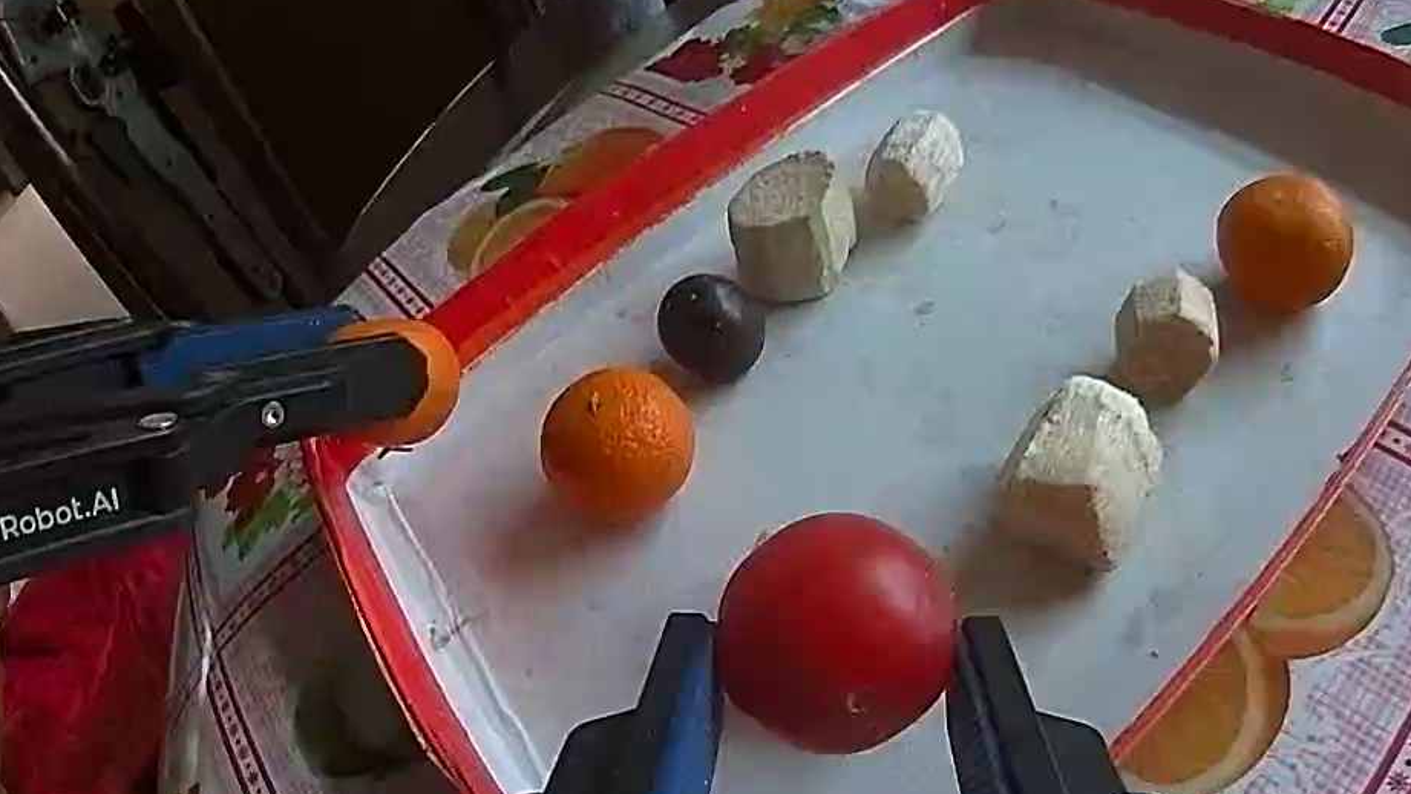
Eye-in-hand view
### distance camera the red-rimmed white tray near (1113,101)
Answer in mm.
286 mm.

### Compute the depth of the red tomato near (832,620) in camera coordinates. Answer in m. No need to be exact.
0.11 m.

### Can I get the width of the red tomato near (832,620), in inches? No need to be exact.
1 in.

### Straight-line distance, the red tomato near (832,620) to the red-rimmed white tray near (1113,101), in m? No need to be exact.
0.23 m.

